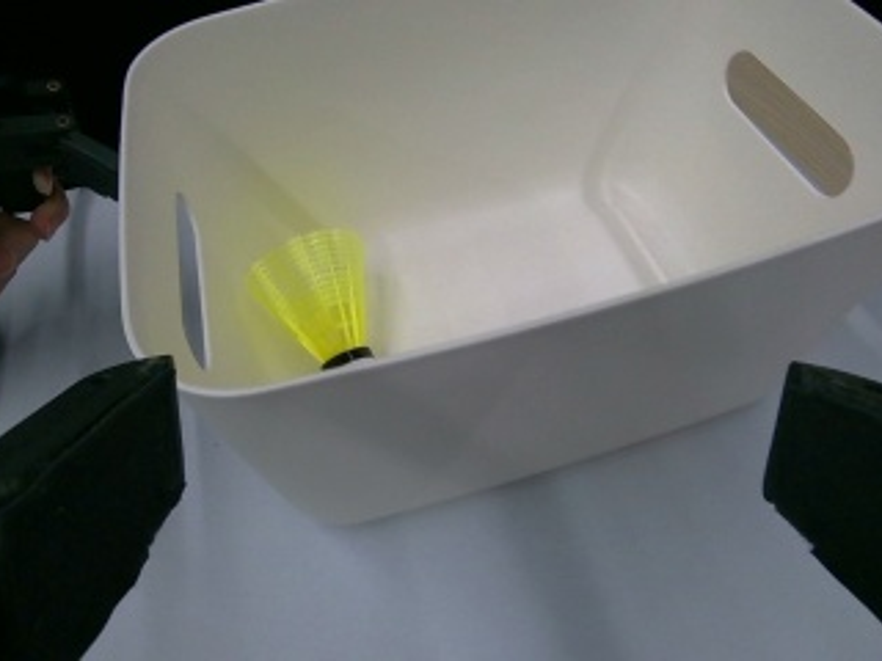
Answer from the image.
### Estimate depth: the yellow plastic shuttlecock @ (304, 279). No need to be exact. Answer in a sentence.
From the lens, the yellow plastic shuttlecock @ (304, 279) is about 29 cm away.

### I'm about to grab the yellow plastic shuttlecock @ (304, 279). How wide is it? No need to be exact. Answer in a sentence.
To grasp the yellow plastic shuttlecock @ (304, 279), the gripper must open about 5 cm.

